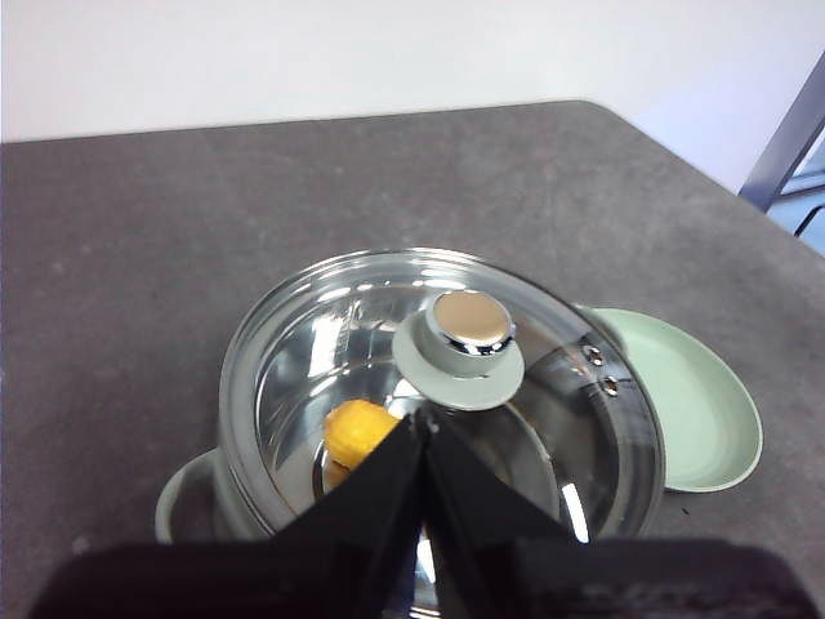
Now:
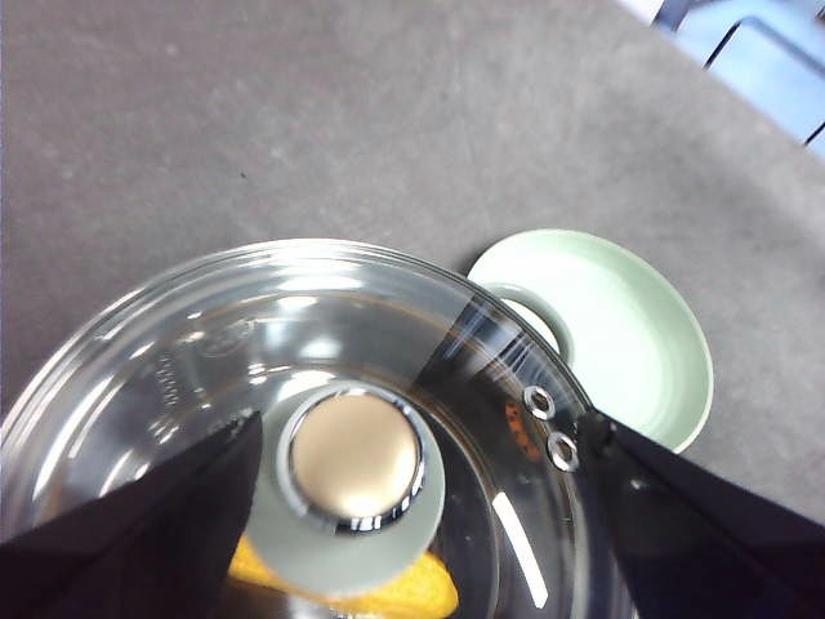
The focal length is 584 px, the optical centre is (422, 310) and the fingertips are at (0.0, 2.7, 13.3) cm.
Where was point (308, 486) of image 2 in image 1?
[445, 327]
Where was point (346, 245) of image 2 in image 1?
[466, 257]
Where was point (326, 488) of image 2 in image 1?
[454, 330]
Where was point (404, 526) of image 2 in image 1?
[497, 373]
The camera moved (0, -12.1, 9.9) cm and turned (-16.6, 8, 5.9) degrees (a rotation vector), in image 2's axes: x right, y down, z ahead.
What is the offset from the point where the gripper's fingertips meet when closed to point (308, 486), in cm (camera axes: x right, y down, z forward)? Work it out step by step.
In image 1: (445, 327)
Lens distortion: small
With the camera's turn undone = (445, 327) rotated by (16.6, -8, -5.9) degrees = (355, 156)
Disparity in y = 156 - 486 = -330 px
Pixels from centre = 156 - 310 = -154 px
Depth = (focal length * move down - pixels from centre * move ahead) / disparity = (584 * (-12.1) - (-154) * 9.9) / (-330) = (-7066.4 - (-1524.6)) / (-330) = -5541.8 / (-330) = 16.8 cm
Right of the camera = (x - centre x) * depth / focal length = (308 - 422) * 16.8 / 584 = -3.3 cm
Down from the camera = (y - centre y) * depth / focal length = (486 - 310) * 16.8 / 584 = 5.1 cm
From the fingertips = (right, down, depth) - fingertips = (-3.3, 5.1, 16.8) - (0.0, 2.7, 13.3) = (-3.3, 2.4, 3.5) cm
If I closed now, would that point be between the fingertips? no
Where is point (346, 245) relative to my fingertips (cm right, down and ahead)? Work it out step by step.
In image 1: (466, 257)
Lens distortion: small
With the camera's turn undone = (466, 257) rotated by (16.6, -8, -5.9) degrees = (369, 76)
Disparity in y = 76 - 245 = -169 px
Pixels from centre = 76 - 310 = -234 px
Depth = (focal length * move down - pixels from centre * move ahead) / disparity = (584 * (-12.1) - (-234) * 9.9) / (-169) = (-7066.4 - (-2316.6)) / (-169) = -4749.8 / (-169) = 28.1 cm
Right of the camera = (x - centre x) * depth / focal length = (346 - 422) * 28.1 / 584 = -3.7 cm
Down from the camera = (y - centre y) * depth / focal length = (245 - 310) * 28.1 / 584 = -3.1 cm
From the fingertips = (right, down, depth) - fingertips = (-3.7, -3.1, 28.1) - (0.0, 2.7, 13.3) = (-3.7, -5.8, 14.8) cm
If I closed now, would that point be between the fingertips? no
